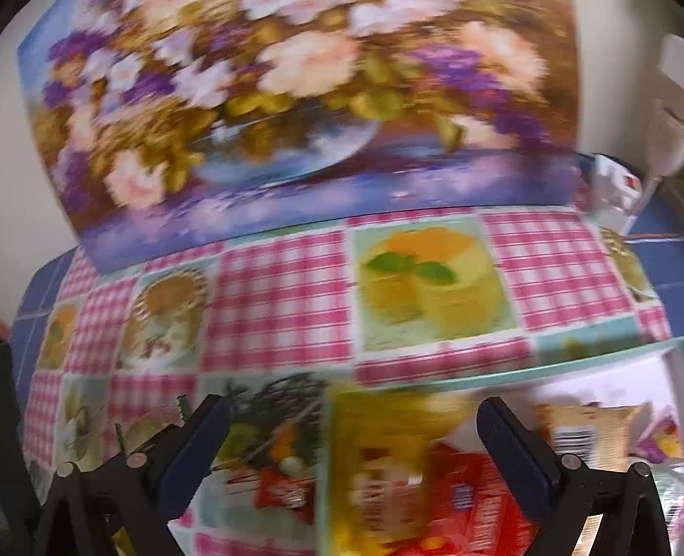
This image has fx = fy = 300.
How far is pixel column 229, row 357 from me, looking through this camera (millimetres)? 209 mm
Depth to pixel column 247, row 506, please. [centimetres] 14.2 cm
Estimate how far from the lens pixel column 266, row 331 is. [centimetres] 21.7 cm
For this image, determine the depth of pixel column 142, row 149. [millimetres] 221 mm
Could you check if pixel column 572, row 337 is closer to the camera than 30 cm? yes
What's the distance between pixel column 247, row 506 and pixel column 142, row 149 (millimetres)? 313 mm
